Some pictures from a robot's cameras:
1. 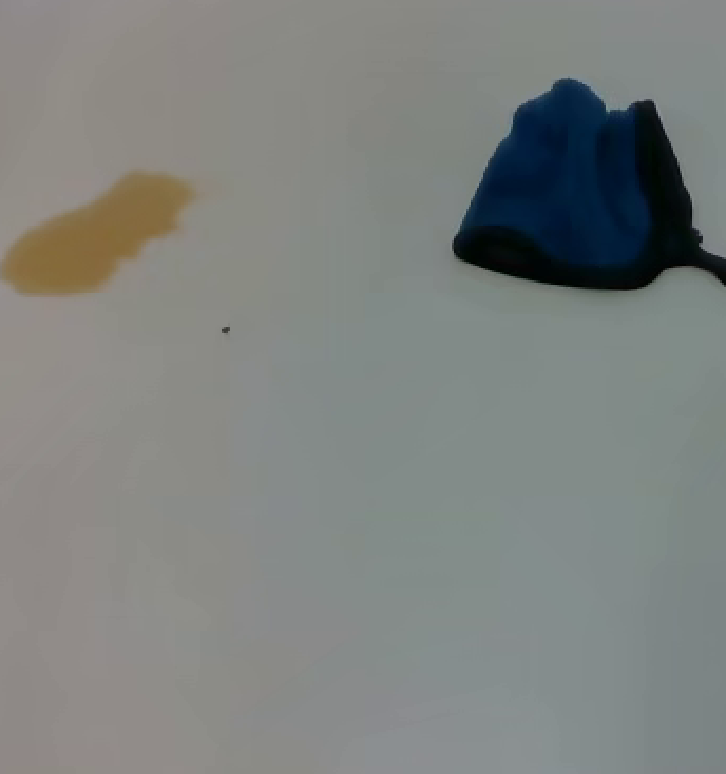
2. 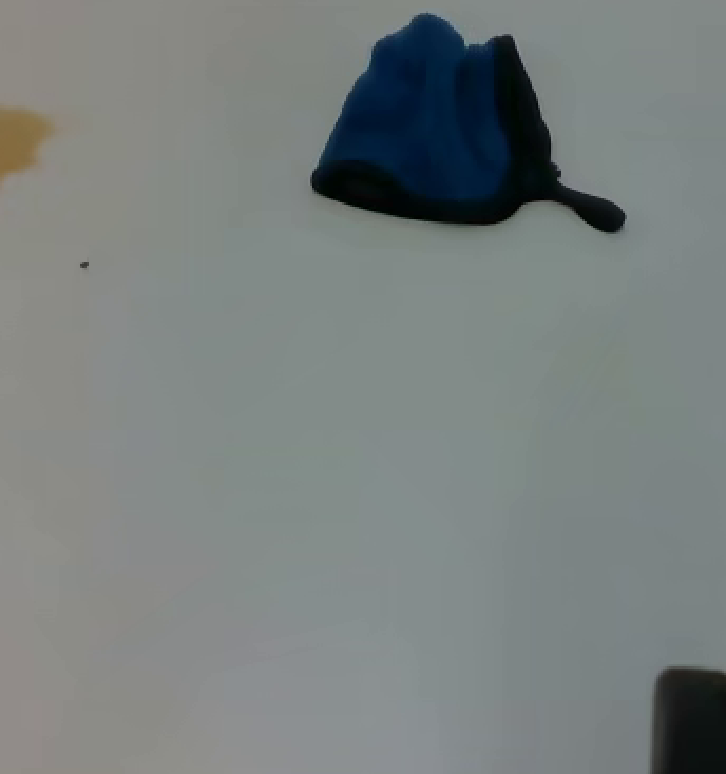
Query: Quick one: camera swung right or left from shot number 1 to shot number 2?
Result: Right.
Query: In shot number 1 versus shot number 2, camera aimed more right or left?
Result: Left.
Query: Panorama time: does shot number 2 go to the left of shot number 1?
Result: No.
